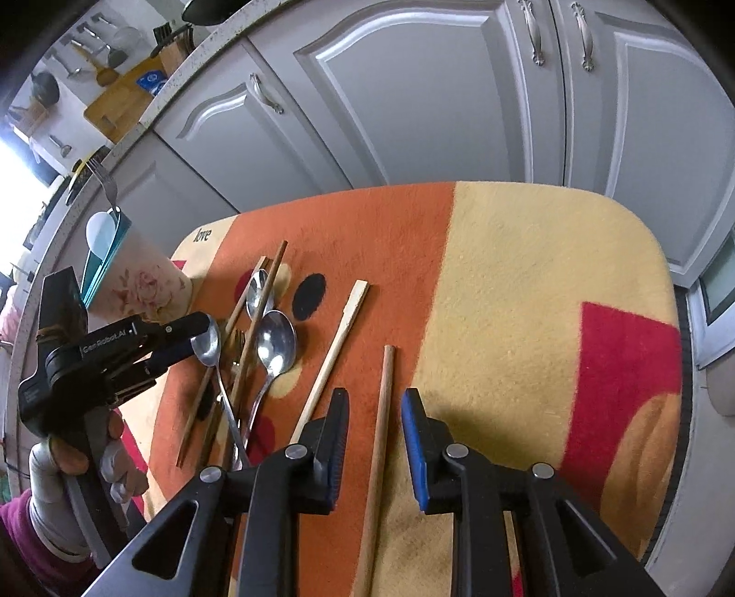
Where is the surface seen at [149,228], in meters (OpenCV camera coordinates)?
(-0.595, -0.264, 0.561)

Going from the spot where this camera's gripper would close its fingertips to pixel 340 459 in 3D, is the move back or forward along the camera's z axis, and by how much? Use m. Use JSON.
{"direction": "back", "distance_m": 0.045}

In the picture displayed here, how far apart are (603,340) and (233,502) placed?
0.559 feet

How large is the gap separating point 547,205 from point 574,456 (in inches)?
6.00

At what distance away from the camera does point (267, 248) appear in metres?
0.25

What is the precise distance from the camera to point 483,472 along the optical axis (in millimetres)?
68

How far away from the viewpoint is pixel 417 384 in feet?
0.47

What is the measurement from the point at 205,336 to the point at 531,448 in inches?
9.44

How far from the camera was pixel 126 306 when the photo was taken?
205mm

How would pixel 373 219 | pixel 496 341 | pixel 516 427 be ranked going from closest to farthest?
pixel 516 427 → pixel 496 341 → pixel 373 219

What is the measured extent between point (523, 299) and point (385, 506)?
12.9 centimetres

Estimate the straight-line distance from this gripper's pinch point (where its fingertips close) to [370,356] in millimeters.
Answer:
37

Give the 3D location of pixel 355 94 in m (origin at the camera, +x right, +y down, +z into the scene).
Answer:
(-0.024, -0.381, 0.351)

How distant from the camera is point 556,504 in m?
0.05

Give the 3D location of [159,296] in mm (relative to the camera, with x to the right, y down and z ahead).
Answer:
(-222, -31, 238)

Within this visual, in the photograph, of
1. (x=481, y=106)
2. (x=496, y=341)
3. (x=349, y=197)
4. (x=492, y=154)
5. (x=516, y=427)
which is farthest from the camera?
(x=492, y=154)

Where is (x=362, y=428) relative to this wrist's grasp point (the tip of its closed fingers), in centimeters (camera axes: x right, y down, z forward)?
(-0.5, 1.8, 1.5)

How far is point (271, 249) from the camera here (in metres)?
0.24

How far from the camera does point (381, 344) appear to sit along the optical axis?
0.16 meters

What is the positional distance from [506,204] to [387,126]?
363mm

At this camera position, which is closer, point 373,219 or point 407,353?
point 407,353

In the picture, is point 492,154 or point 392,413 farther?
point 492,154

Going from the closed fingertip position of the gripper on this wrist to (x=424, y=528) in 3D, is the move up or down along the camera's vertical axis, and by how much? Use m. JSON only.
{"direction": "down", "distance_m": 0.061}

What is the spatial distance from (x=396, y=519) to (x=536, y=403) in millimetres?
88

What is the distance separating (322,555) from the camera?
4.74 inches

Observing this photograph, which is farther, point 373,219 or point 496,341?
point 373,219

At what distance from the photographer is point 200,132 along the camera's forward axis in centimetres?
47.6
